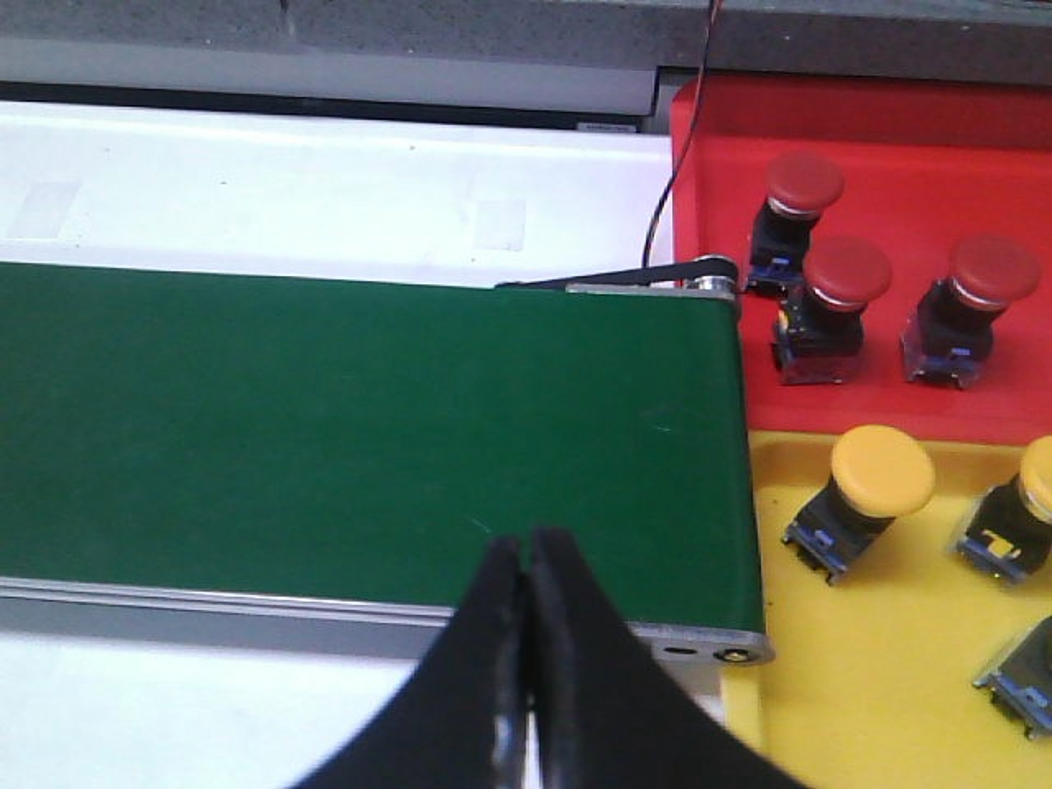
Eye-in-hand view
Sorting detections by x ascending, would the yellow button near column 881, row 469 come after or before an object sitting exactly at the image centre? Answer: after
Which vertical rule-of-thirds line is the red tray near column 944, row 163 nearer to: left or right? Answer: right
